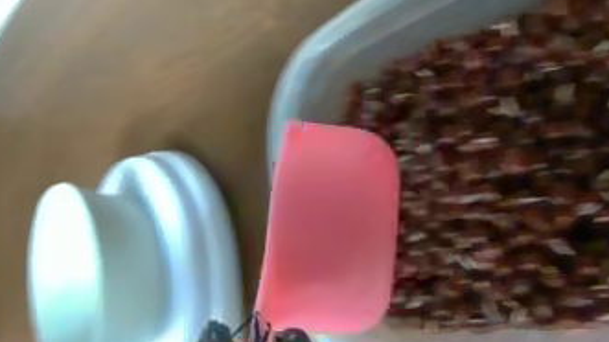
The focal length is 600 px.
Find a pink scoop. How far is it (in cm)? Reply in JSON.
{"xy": [328, 274], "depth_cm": 10.5}
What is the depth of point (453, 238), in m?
0.186
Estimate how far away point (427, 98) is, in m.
0.196
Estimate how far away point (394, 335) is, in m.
0.190
